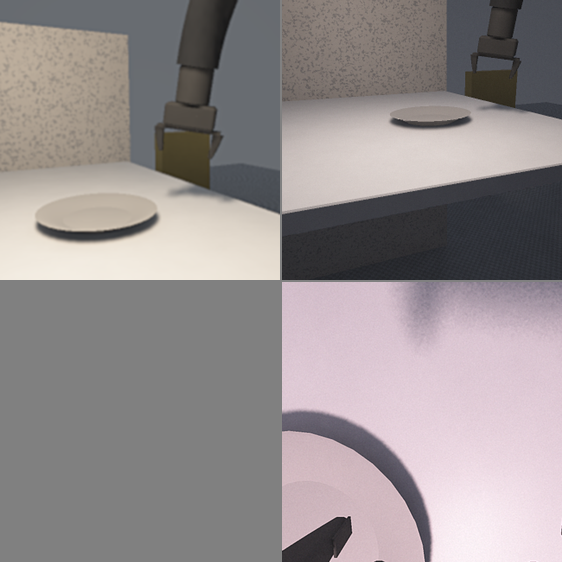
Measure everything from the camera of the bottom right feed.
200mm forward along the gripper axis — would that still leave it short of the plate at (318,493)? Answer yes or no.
No.

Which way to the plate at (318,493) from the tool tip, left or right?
Left.

